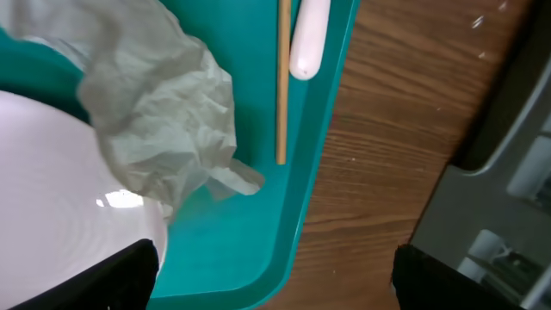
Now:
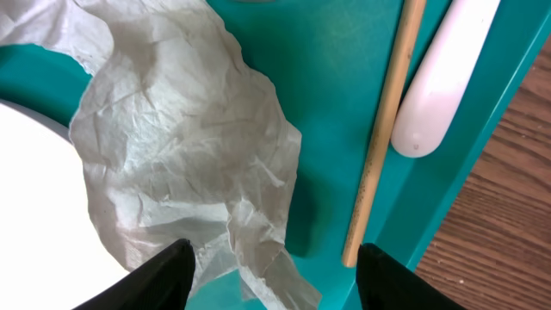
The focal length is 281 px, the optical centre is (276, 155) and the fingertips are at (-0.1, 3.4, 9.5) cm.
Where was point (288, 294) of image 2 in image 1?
[245, 174]
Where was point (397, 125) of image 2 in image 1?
[291, 59]
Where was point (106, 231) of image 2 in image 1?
[112, 166]
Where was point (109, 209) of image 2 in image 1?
[111, 151]
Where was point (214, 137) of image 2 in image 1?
[173, 86]
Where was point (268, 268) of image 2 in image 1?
[230, 163]
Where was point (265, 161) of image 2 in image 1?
[211, 97]
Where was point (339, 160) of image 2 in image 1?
[260, 91]
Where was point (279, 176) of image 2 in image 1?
[223, 105]
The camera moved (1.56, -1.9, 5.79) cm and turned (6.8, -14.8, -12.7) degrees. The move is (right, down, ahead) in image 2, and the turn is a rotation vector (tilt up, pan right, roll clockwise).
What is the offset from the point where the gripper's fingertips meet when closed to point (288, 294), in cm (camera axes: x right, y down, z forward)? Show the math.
Same point in image 1: (245, 174)
Lens distortion: small
With the camera's turn undone = (245, 174) rotated by (-6.8, 14.8, 12.7) degrees = (310, 209)
Parallax in y = 209 - 294 = -85 px
Pixels from centre = 209 - 155 = 54 px
Depth = (focal length · move down - pixels from centre · move ahead) / parallax = (281 · (-1.9) - 54 · 5.79) / (-85) = (-533.9 - 312.66) / (-85) = -846.56 / (-85) = 10.0 cm
Right of the camera = (x - centre x) · depth / focal length = (288 - 276) · 10.0 / 281 = 0.4 cm
Down from the camera = (y - centre y) · depth / focal length = (294 - 155) · 10.0 / 281 = 4.9 cm
Offset = (right, down, depth) - fingertips = (0.4, 4.9, 10.0) - (-0.1, 3.4, 9.5) = (0.5, 1.5, 0.5) cm
Between the fingers? maybe
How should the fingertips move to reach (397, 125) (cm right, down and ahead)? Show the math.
Same point in image 1: (291, 59)
Lens distortion: small
With the camera's turn undone = (291, 59) rotated by (-6.8, 14.8, 12.7) degrees = (382, 104)
Parallax in y = 104 - 125 = -21 px
Pixels from centre = 104 - 155 = -51 px
Depth = (focal length · move down - pixels from centre · move ahead) / parallax = (281 · (-1.9) - (-51) · 5.79) / (-21) = (-533.9 - (-295.29)) / (-21) = -238.61 / (-21) = 11.4 cm
Right of the camera = (x - centre x) · depth / focal length = (397 - 276) · 11.4 / 281 = 4.9 cm
Down from the camera = (y - centre y) · depth / focal length = (125 - 155) · 11.4 / 281 = -1.2 cm
Offset = (right, down, depth) - fingertips = (4.9, -1.2, 11.4) - (-0.1, 3.4, 9.5) = (5.0, -4.6, 1.9) cm
Between the fingers? no
